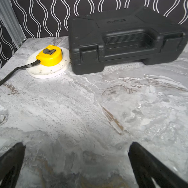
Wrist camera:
Relative to the gripper's current aim, how far over and up or down is the white disc at pixel (42, 72)?
(A) left by 8 cm, up by 0 cm (B) right by 8 cm, up by 0 cm
A
The white disc at pixel (42, 72): how far in front of the fingers, along the direction the hand points?
(A) 3 cm (B) 10 cm (C) 18 cm (D) 5 cm
C
